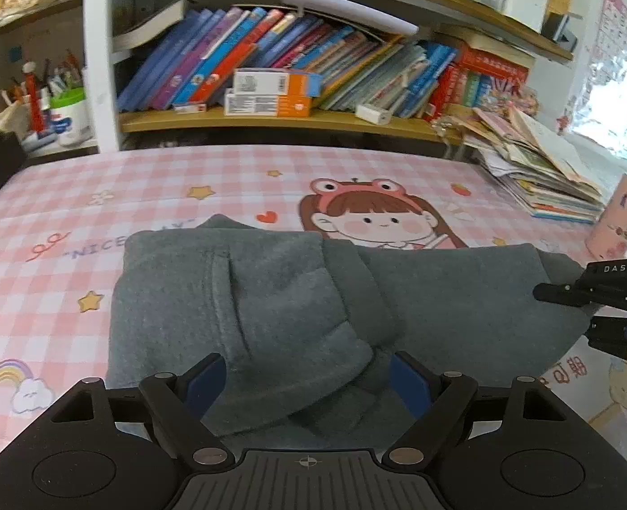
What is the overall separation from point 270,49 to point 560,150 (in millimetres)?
603

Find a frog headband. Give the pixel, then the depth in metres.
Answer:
[357, 187], 0.462 metres

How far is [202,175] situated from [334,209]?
0.622 feet

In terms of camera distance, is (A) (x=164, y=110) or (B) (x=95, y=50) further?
(A) (x=164, y=110)

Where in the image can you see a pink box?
(622, 223)

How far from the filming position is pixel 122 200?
1.234 feet

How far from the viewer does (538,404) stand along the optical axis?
72 millimetres

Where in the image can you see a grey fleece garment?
(291,307)

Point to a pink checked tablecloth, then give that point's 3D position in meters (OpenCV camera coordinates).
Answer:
(40, 307), at (-0.257, 0.045, 0.234)

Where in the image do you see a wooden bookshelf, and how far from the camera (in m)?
[264,119], 0.534 m

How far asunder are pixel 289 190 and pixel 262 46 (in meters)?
0.30

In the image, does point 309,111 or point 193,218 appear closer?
point 193,218

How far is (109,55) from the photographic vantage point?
0.38 meters

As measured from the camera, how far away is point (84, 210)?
35.3cm

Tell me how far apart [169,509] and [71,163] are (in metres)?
0.60

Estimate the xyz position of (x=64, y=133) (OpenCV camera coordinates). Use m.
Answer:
(-0.470, -0.241, 0.475)

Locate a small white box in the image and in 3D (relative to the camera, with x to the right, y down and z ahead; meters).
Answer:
(371, 112), at (0.106, -0.261, 0.568)

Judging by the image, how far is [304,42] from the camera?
510 millimetres

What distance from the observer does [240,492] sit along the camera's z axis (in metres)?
0.05

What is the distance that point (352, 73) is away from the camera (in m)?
0.56

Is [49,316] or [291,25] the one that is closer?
[49,316]

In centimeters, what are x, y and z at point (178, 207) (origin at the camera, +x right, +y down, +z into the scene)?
(-16.0, -5.8, 37.4)

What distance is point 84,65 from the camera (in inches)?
20.65
